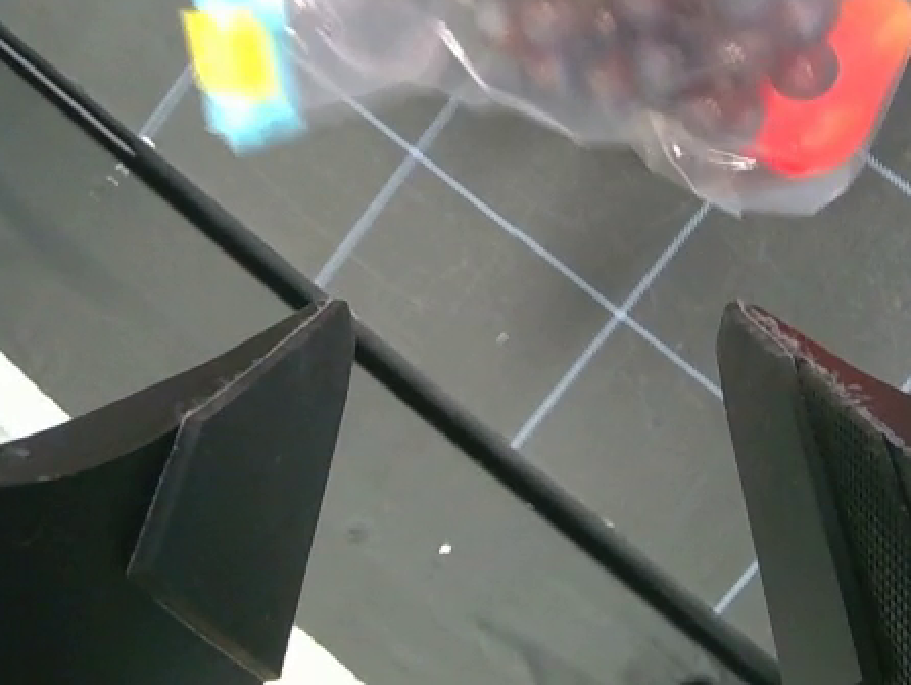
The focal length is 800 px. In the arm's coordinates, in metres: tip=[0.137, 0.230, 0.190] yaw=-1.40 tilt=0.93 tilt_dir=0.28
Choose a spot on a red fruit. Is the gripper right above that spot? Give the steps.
Red fruit: at (813, 135)
Going straight down, the gripper lands at: (606, 289)
Gap right in the image: about 0.074 m
Gap up in the image: about 0.054 m
Image right, in the arm's axes = (cos(yaw), sin(yaw)) = (cos(-1.40), sin(-1.40)) = (0.170, -0.985)
Image up, in the arm's axes = (-sin(yaw), cos(yaw)) = (0.985, 0.170)
Move = gap right * image right + gap up * image up = 0.074 * (0.170, -0.985) + 0.054 * (0.985, 0.170) = (0.066, -0.064) m
Target = tip + move = (0.137, 0.230) + (0.066, -0.064) = (0.203, 0.166) m
Length of the move = sqrt(0.066^2 + (-0.064)^2) = 0.092 m
Lined up (within 0.02 m)? 0.092 >= 0.02, so no
